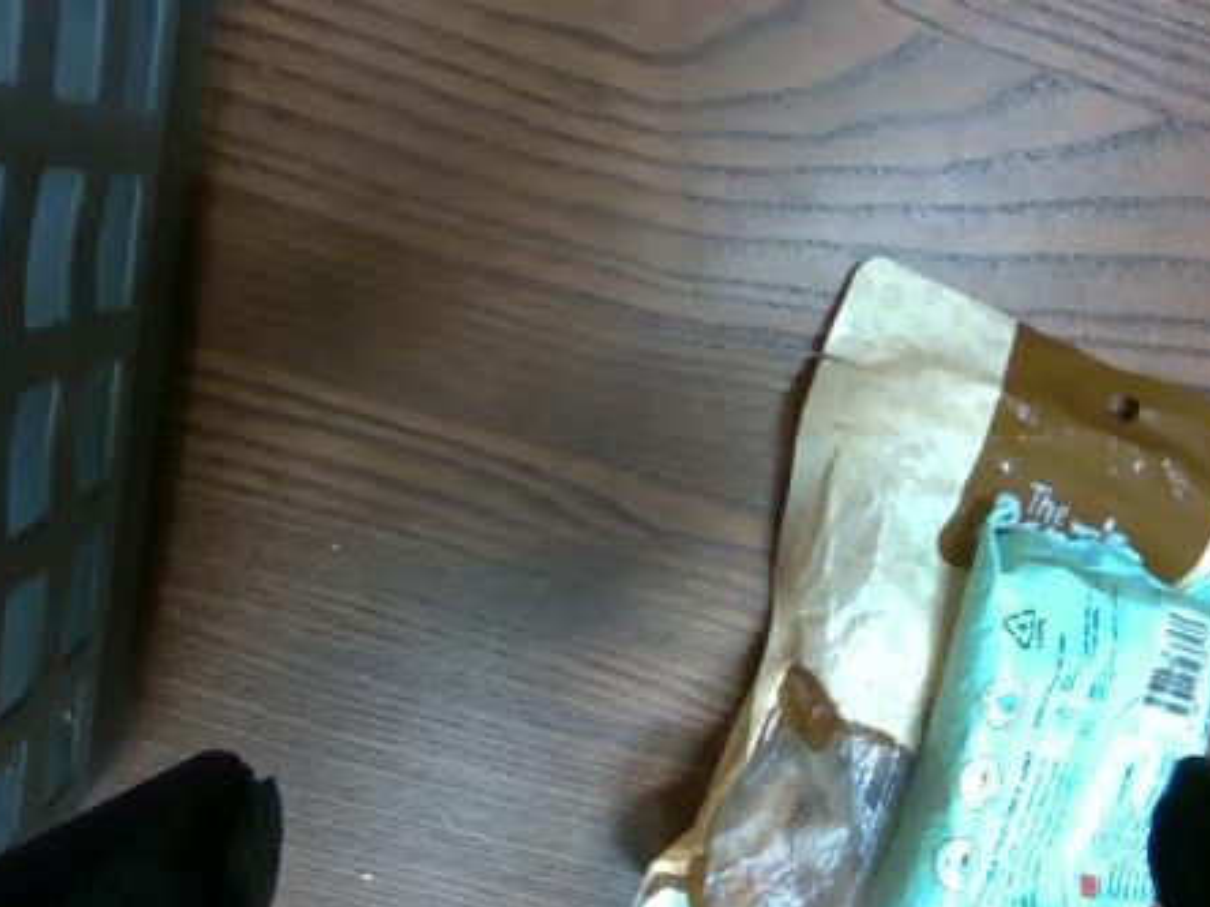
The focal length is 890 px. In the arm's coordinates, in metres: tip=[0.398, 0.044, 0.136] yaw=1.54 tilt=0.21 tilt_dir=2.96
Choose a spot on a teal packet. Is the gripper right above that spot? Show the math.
Teal packet: pixel (1050, 791)
Going straight down, the gripper lands at: (666, 484)
Gap right in the image: about 0.089 m
Gap up in the image: about -0.061 m
Image right, in the arm's axes = (cos(yaw), sin(yaw)) = (cos(1.54), sin(1.54)) = (0.031, 1.000)
Image up, in the arm's axes = (-sin(yaw), cos(yaw)) = (-1.000, 0.031)
Move = gap right * image right + gap up * image up = 0.089 * (0.031, 1.000) + (-0.061) * (-1.000, 0.031) = (0.064, 0.087) m
Target = tip + move = (0.398, 0.044) + (0.064, 0.087) = (0.462, 0.131) m
Distance to move = sqrt(0.064^2 + 0.087^2) = 0.108 m
Lined up (within 0.02 m)? 0.108 >= 0.02, so no
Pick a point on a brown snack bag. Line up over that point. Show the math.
Brown snack bag: pixel (917, 518)
Going straight down, the gripper lands at: (666, 484)
Gap right in the image: about 0.059 m
Gap up in the image: about -0.002 m
Image right, in the arm's axes = (cos(yaw), sin(yaw)) = (cos(1.54), sin(1.54)) = (0.031, 1.000)
Image up, in the arm's axes = (-sin(yaw), cos(yaw)) = (-1.000, 0.031)
Move = gap right * image right + gap up * image up = 0.059 * (0.031, 1.000) + (-0.002) * (-1.000, 0.031) = (0.004, 0.059) m
Target = tip + move = (0.398, 0.044) + (0.004, 0.059) = (0.402, 0.103) m
Distance to move = sqrt(0.004^2 + 0.059^2) = 0.059 m
Lined up before moving (within 0.02 m)? 0.059 >= 0.02, so no
